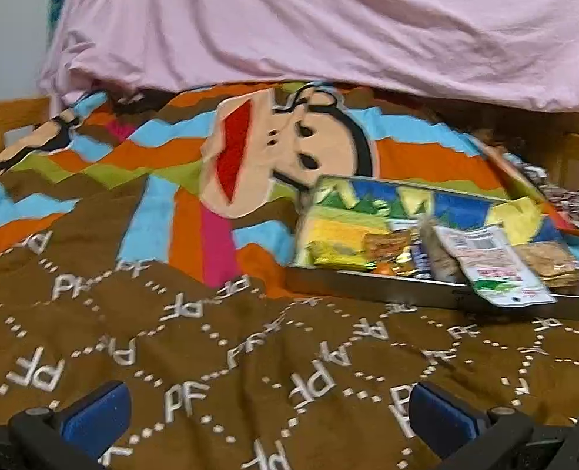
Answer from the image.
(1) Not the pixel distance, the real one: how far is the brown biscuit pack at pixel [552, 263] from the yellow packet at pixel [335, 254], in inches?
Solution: ~10.2 in
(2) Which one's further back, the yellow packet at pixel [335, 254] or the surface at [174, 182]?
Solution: My answer is the surface at [174, 182].
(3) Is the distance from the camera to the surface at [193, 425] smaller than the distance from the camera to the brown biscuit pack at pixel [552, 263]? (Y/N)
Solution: Y.
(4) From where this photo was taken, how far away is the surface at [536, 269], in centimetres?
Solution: Looks like 43.8 cm.
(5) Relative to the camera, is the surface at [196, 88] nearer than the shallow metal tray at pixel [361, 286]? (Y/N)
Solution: N.
